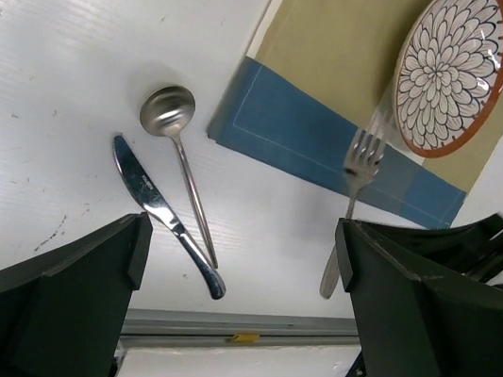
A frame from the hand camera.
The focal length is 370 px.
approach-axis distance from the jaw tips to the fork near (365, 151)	0.232 m.
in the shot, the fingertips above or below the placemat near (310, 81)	Below.
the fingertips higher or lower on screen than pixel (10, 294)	Higher.
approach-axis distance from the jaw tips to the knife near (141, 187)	0.126 m.
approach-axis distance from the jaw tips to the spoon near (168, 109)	0.153 m.
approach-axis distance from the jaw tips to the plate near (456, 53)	0.337 m.
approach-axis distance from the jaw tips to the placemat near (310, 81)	0.238 m.
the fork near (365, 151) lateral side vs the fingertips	Right.
